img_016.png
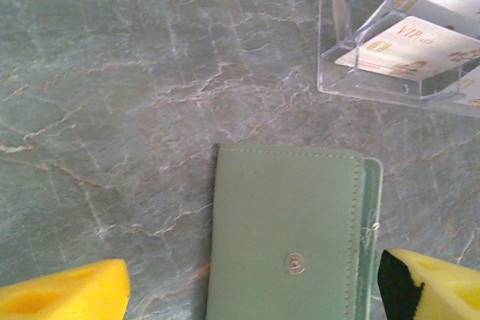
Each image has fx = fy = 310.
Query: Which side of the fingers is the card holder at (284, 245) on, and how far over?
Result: I'd say 0.6 inches right.
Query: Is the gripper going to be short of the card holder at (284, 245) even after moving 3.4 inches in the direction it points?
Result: No
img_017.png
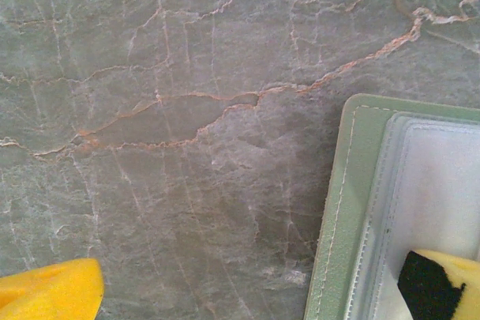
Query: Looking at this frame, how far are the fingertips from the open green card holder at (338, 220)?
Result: I'd put it at 1.2 inches.
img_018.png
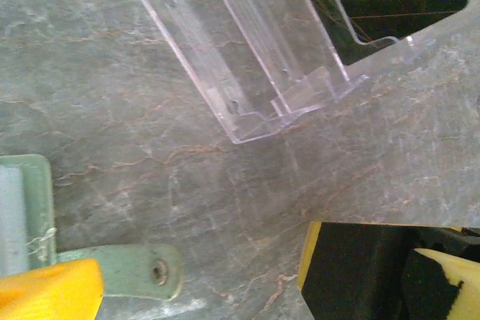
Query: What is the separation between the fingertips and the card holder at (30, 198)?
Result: 3.8 inches away.
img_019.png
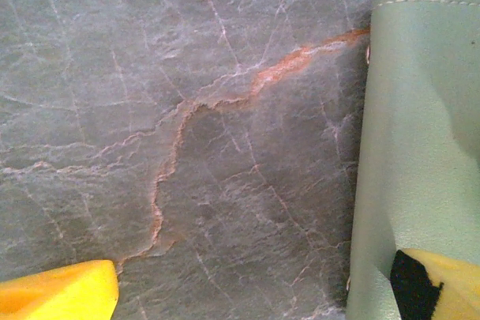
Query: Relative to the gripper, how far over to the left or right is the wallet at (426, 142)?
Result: Around 2.0 inches right.
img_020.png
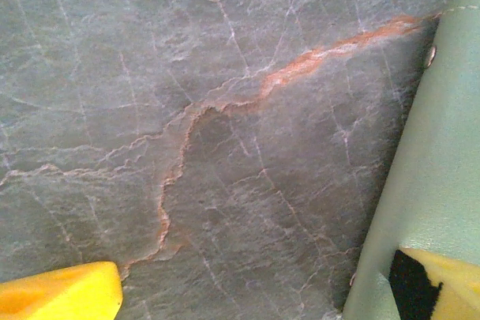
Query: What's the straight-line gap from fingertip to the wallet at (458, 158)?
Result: Around 2.6 inches to the wallet at (458, 158).
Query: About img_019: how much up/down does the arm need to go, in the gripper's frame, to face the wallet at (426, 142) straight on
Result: Just 1.4 inches up.
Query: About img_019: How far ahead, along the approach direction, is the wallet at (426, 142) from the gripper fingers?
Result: The wallet at (426, 142): 0.5 inches.
